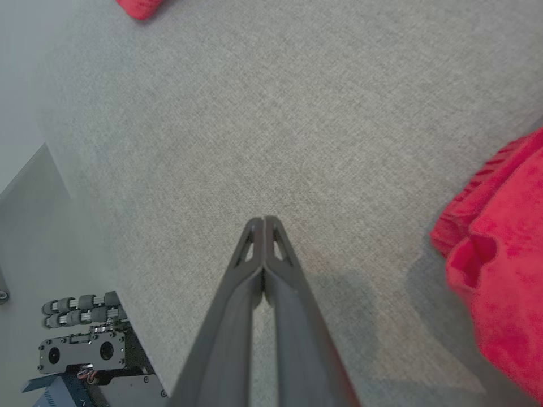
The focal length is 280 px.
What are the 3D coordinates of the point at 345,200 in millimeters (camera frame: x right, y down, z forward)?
(39, -1, 150)

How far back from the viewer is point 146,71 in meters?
0.23

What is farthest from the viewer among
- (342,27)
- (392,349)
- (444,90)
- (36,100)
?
(36,100)

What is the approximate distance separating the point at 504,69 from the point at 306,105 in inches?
4.11

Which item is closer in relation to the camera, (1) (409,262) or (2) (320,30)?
(1) (409,262)

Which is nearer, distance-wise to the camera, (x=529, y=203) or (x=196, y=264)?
(x=529, y=203)

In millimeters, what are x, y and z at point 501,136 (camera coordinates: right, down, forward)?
(112, -33, 139)

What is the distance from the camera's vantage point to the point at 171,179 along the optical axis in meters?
0.19

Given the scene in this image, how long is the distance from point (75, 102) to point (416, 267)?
12.13 inches

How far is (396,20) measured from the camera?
17.3 centimetres

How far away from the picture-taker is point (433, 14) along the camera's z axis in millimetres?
168

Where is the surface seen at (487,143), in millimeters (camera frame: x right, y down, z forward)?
(105, -29, 140)

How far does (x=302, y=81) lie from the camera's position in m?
0.18

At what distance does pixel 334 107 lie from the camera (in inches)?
6.55

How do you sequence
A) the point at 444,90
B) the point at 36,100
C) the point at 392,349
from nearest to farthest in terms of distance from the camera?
the point at 392,349 → the point at 444,90 → the point at 36,100

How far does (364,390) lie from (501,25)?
20.6 centimetres

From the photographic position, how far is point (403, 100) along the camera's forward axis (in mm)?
157

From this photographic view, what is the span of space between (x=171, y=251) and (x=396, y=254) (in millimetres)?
133

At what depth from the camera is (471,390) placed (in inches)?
4.58

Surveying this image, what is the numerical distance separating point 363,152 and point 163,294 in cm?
14.9

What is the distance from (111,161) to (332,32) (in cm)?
19.0

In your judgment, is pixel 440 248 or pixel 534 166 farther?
pixel 440 248

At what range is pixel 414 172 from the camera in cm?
14.5
